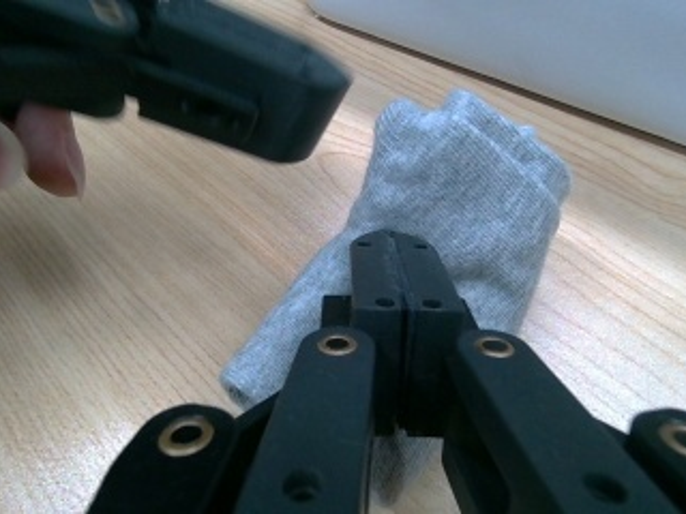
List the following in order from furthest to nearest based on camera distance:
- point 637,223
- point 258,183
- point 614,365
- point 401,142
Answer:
point 258,183
point 637,223
point 614,365
point 401,142

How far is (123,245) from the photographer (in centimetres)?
15.4

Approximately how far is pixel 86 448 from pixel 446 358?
97 millimetres

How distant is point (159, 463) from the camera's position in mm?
52

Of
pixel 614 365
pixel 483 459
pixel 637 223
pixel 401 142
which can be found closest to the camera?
pixel 483 459

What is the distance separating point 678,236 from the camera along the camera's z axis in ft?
0.440

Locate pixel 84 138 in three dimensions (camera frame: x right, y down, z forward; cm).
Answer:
(-10.5, -4.8, 18.9)

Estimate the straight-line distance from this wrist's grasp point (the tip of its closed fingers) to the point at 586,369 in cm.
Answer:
5.5

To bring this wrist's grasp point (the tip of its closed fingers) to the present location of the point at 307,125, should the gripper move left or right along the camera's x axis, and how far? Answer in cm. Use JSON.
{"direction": "left", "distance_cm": 1.8}

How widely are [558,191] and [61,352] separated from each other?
0.137 metres

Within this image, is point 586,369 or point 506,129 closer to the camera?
point 506,129

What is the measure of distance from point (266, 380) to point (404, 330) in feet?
0.097

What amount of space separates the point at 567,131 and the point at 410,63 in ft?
0.236

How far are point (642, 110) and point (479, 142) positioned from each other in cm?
9.7

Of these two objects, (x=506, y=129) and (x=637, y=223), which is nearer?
(x=506, y=129)

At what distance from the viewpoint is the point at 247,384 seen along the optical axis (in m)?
0.087

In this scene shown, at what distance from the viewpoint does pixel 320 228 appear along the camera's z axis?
15.0 centimetres

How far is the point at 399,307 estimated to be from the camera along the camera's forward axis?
72 millimetres

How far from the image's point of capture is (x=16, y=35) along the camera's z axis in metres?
0.072

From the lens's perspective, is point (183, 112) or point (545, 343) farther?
point (545, 343)

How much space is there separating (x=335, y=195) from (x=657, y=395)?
0.346ft

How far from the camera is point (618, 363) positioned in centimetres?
11.5

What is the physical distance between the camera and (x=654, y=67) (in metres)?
0.137

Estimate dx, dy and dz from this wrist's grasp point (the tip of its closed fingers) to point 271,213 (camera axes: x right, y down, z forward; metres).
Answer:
(-0.034, -0.021, 0.043)

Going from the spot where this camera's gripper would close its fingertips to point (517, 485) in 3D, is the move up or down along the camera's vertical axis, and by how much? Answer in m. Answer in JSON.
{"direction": "down", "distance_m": 0.018}

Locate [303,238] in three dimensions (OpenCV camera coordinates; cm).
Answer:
(-1.2, -0.6, 14.8)

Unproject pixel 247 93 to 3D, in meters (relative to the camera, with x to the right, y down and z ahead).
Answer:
(-0.019, -0.032, 0.092)
